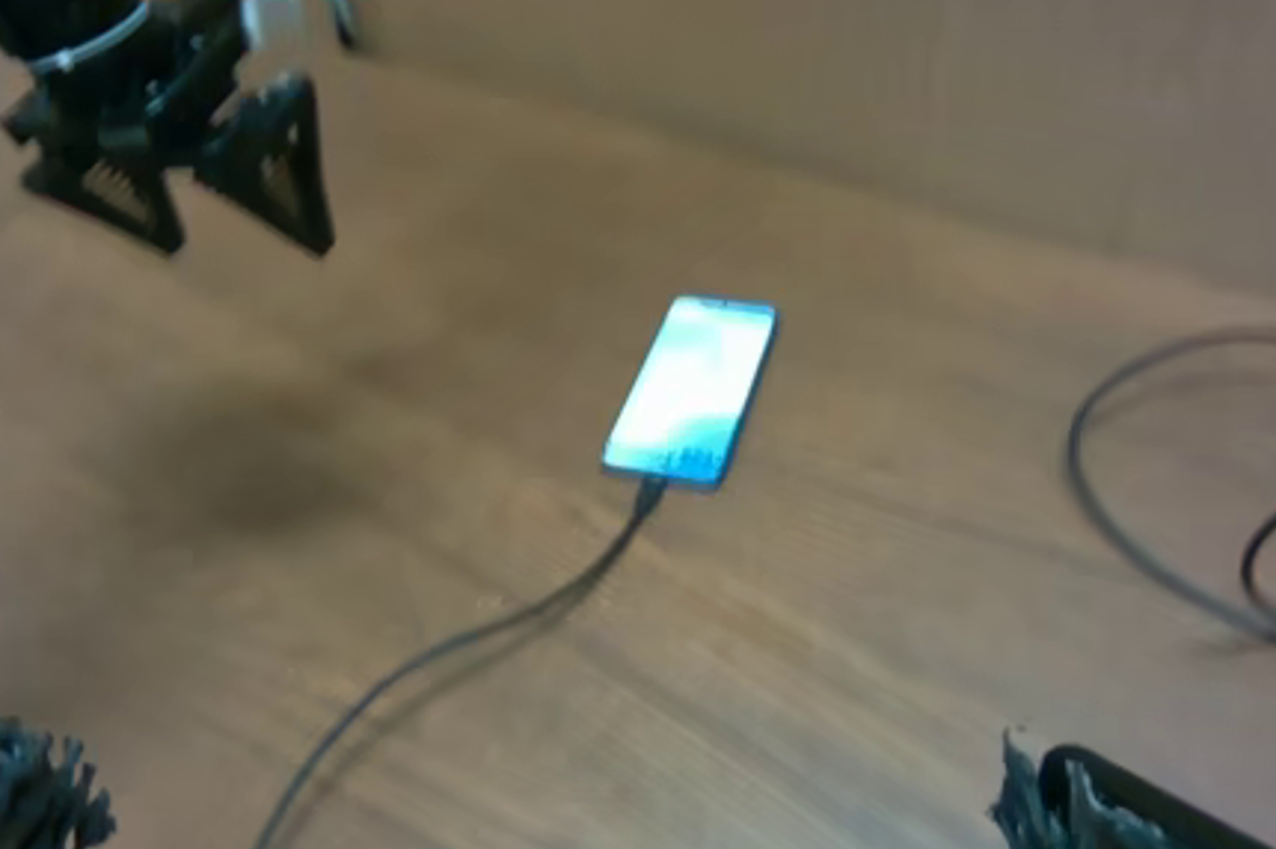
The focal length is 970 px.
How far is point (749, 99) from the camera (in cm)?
79.2
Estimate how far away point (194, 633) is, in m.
0.546
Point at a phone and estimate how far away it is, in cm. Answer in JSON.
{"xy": [686, 402], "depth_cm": 60.5}
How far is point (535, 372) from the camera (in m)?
0.660
